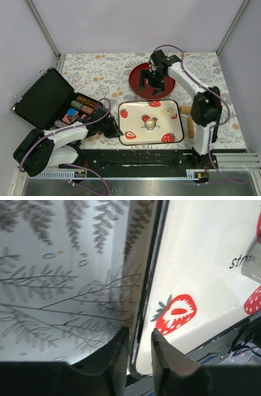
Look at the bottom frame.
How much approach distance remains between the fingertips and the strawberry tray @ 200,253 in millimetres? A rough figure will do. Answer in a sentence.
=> Measured along the approach axis, the fingertips are short of the strawberry tray @ 200,253 by 46 millimetres.
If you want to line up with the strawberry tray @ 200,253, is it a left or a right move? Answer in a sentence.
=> Relative to the end effector, the strawberry tray @ 200,253 falls on the right.
